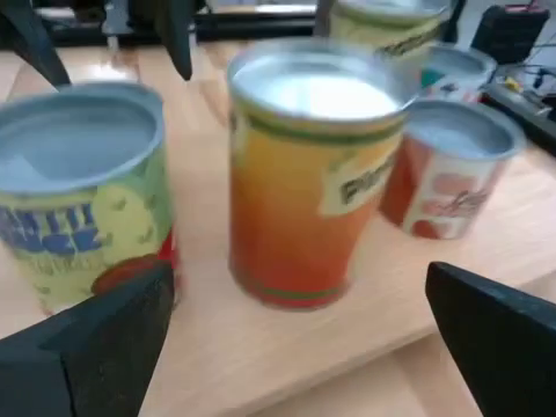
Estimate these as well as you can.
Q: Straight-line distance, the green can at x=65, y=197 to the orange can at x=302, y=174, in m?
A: about 0.070 metres
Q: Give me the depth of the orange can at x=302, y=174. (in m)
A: about 0.122 metres
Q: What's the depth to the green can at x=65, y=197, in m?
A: about 0.102 metres
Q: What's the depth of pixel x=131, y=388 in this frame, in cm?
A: about 7.7 centimetres
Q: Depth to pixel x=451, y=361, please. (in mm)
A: about 204 millimetres
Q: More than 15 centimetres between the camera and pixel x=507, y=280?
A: yes
